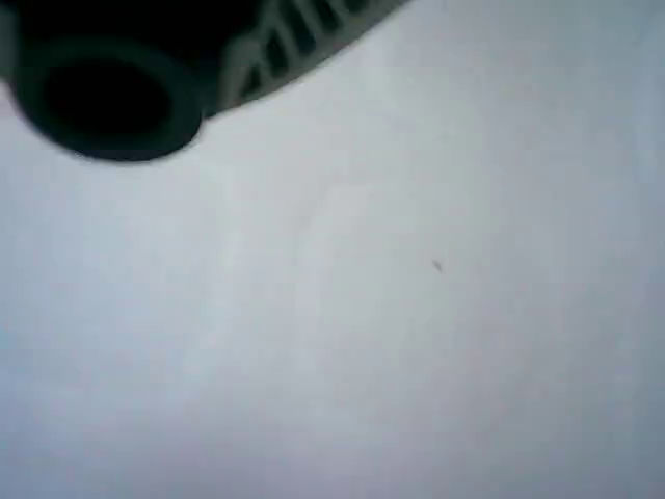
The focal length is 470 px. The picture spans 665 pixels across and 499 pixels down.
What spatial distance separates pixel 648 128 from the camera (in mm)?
197

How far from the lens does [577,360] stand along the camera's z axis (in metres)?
0.23

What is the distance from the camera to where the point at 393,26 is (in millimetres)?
187

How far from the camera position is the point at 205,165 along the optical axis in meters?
0.21

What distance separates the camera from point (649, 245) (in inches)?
8.39

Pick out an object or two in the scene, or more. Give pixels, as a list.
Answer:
- black sleeve (104, 100)
